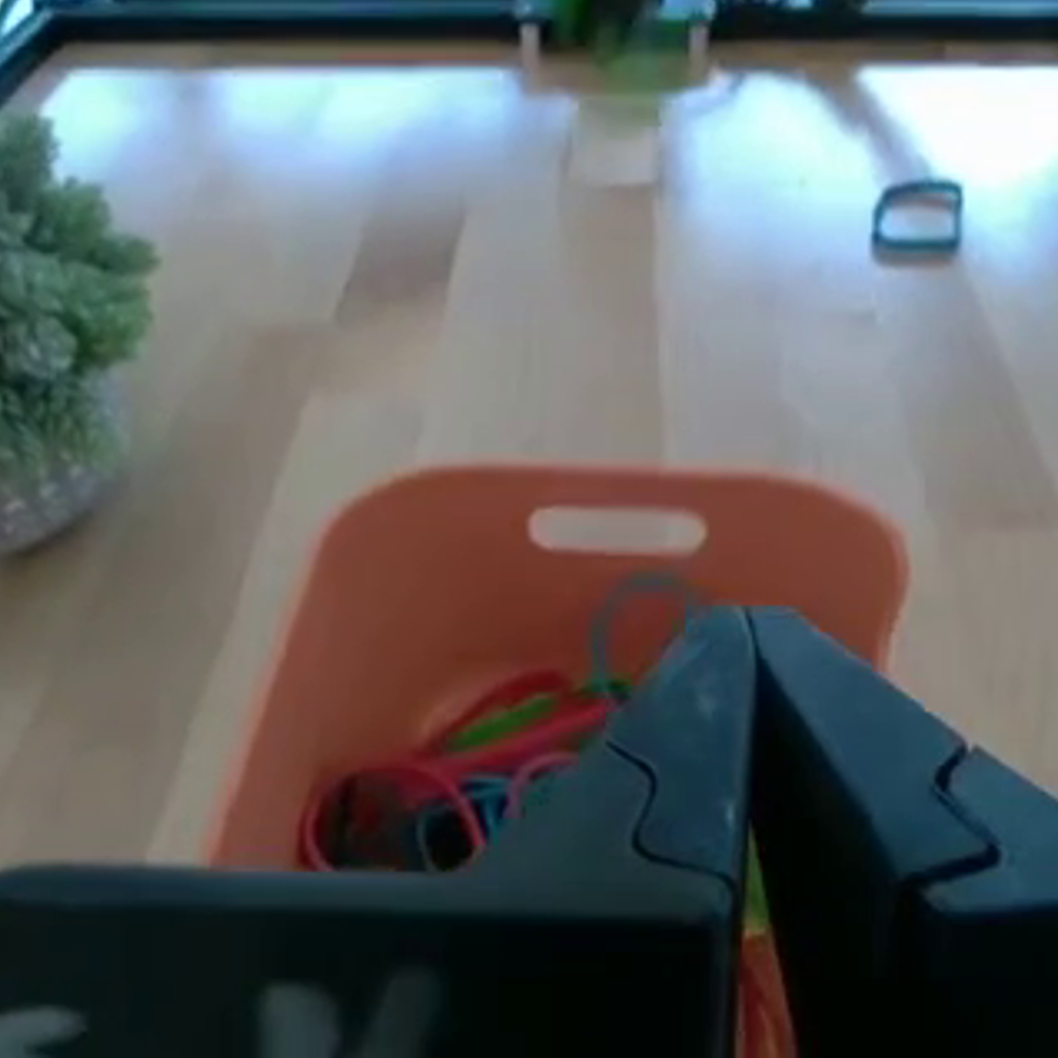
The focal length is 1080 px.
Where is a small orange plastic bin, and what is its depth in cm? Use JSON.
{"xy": [447, 607], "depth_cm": 29.5}
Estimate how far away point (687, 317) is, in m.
0.47
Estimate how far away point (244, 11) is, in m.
0.69
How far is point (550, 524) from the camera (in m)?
0.29
